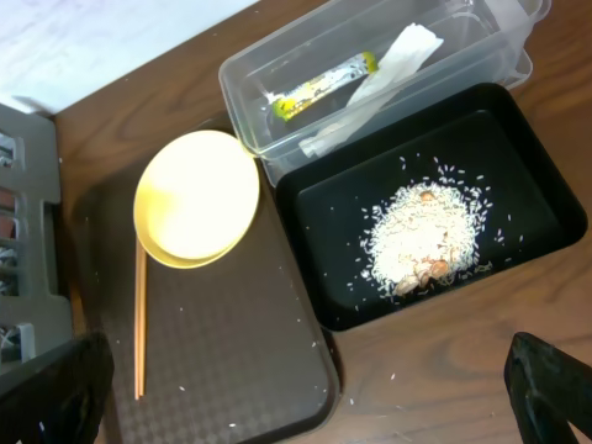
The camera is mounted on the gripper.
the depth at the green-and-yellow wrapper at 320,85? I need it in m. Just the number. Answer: 0.483
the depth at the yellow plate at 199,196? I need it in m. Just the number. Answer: 0.539
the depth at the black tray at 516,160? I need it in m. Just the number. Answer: 0.418
